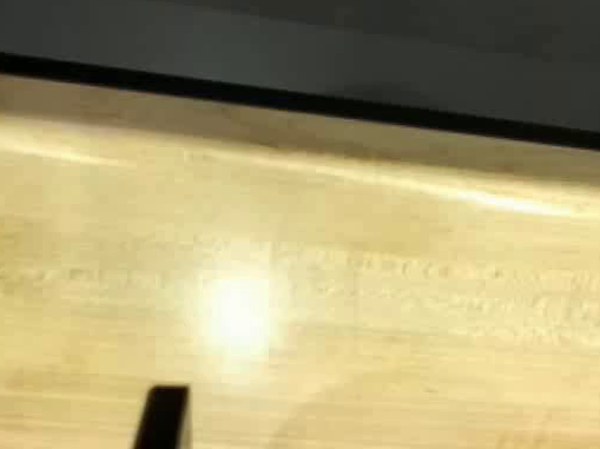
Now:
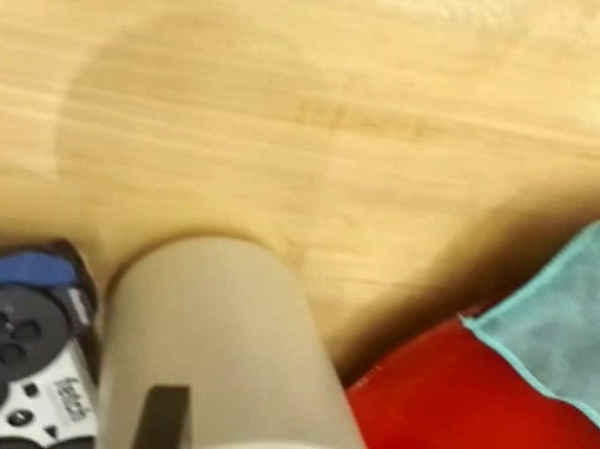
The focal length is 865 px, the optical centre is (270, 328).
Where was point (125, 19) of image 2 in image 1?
[328, 380]
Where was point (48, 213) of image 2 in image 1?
out of view
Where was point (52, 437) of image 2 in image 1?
out of view
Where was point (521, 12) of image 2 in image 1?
out of view
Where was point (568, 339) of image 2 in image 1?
out of view
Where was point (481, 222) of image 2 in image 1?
out of view
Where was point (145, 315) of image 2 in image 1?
out of view
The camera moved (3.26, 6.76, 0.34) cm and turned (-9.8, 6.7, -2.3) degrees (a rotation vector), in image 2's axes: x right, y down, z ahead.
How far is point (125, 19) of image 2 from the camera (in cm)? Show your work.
Same point in image 1: (328, 380)
Lens distortion: small
Without the rotation = (328, 380) rotated by (9.8, -6.7, 2.3) degrees = (227, 232)
Parallax in y = 232 - 19 = 213 px
Pixels from centre = 232 - 328 = -96 px
Depth = (focal length × move down - pixels from centre × move ahead) / parallax = (865 × 6.76 - (-96) × 0.34) / 213 = (5847.4 - (-32.64)) / 213 = 5880.04 / 213 = 27.6 cm
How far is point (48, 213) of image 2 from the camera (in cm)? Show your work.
Same point in image 1: out of view, so can't triangulate
Depth ≈ 32.3 cm
